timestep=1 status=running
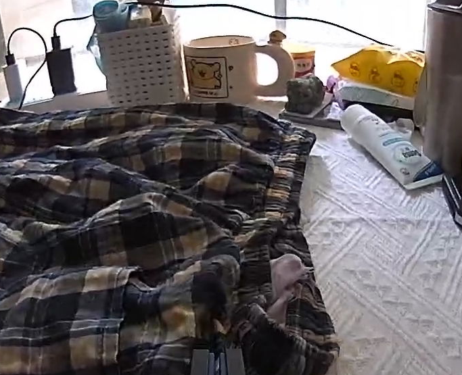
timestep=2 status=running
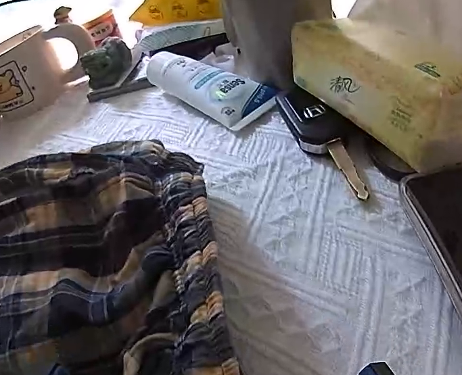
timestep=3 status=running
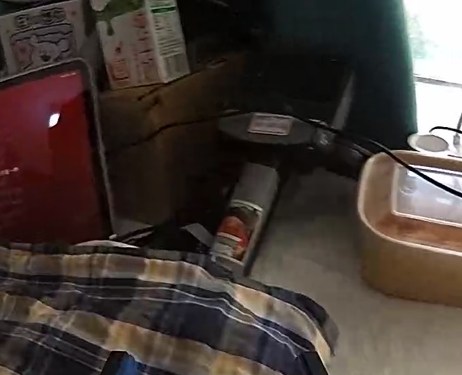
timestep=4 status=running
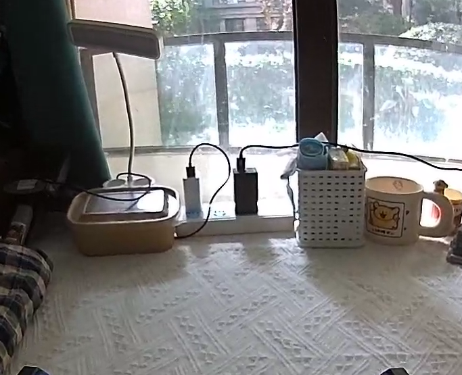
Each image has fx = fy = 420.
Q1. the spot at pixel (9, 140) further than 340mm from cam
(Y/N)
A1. Y

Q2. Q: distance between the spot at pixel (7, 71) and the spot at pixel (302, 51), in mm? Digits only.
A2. 506

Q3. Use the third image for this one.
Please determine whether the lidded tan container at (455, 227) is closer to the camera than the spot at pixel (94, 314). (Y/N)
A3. N

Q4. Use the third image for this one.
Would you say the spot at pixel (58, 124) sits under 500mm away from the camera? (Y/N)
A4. Y

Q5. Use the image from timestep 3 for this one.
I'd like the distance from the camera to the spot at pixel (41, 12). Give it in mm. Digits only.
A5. 401

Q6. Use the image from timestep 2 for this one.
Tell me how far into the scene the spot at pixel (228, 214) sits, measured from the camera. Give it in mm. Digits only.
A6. 224

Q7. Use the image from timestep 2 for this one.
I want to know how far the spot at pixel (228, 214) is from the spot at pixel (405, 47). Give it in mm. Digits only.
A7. 133

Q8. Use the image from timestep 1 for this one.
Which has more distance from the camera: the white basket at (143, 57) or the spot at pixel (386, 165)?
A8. white basket at (143, 57)

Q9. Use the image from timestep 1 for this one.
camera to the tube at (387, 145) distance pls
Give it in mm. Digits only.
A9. 357

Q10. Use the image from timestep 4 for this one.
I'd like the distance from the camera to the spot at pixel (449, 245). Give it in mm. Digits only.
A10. 559

